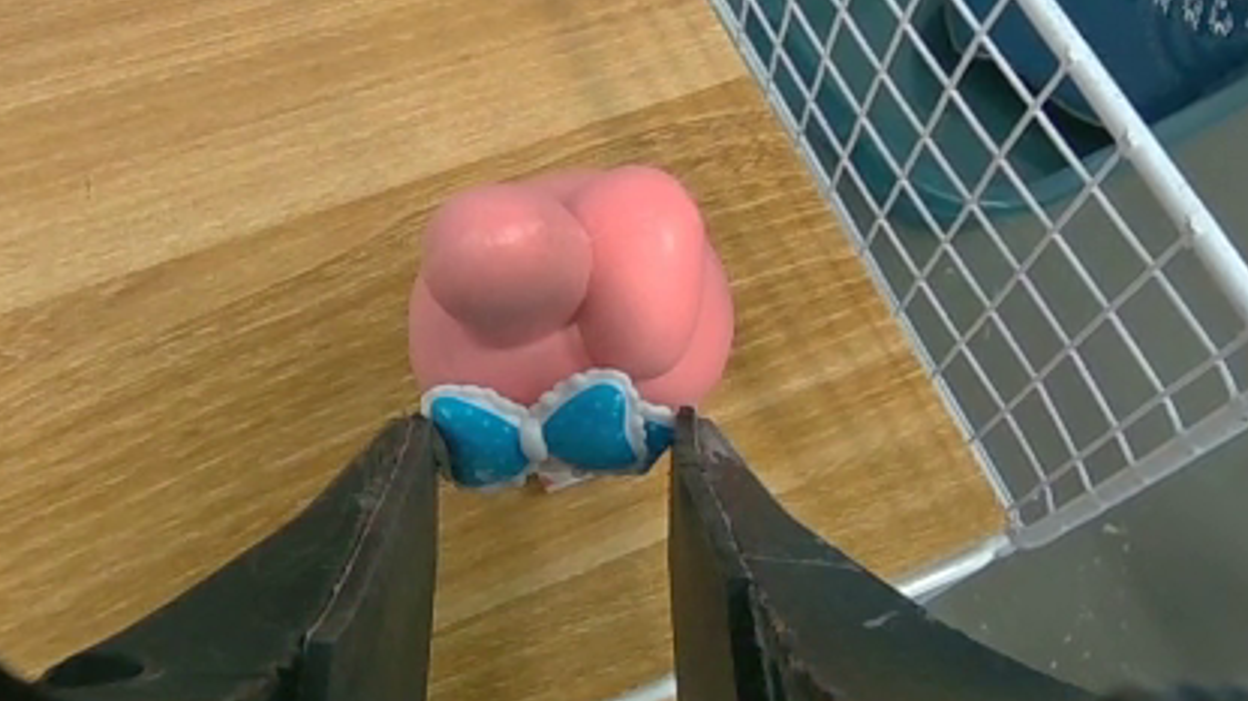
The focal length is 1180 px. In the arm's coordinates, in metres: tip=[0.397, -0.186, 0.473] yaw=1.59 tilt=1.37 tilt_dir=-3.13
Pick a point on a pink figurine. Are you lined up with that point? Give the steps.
Pink figurine: pixel (572, 317)
Spot straight below the gripper: (551, 447)
Offset right in the picture: about 0.002 m
Offset up in the picture: about 0.012 m
Picture right, in the arm's axes = (cos(yaw), sin(yaw)) = (cos(1.59), sin(1.59)) = (-0.019, 1.000)
Picture up, in the arm's axes = (-sin(yaw), cos(yaw)) = (-1.000, -0.019)
Move = offset right * picture right + offset up * picture up = 0.002 * (-0.019, 1.000) + 0.012 * (-1.000, -0.019) = (-0.012, 0.002) m
New position = tip + move = (0.397, -0.186) + (-0.012, 0.002) = (0.385, -0.184) m
Distance to move = sqrt((-0.012)^2 + 0.002^2) = 0.012 m
Lined up (within 0.02 m)? 0.012 < 0.02, so yes
